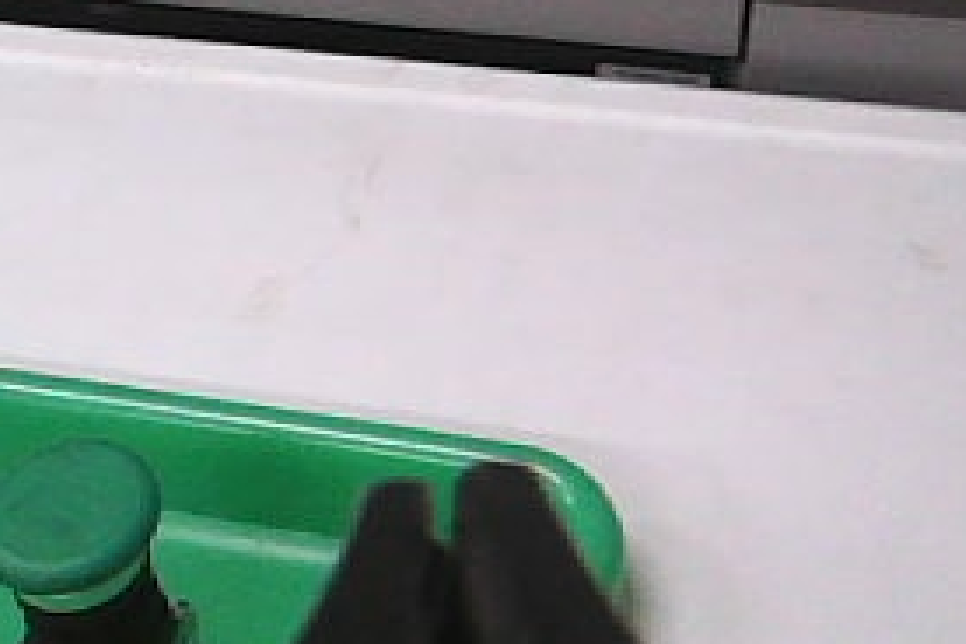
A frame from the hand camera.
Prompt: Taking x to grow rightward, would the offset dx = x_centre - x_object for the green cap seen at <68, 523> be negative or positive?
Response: Positive

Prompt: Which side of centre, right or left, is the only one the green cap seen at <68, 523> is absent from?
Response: Right

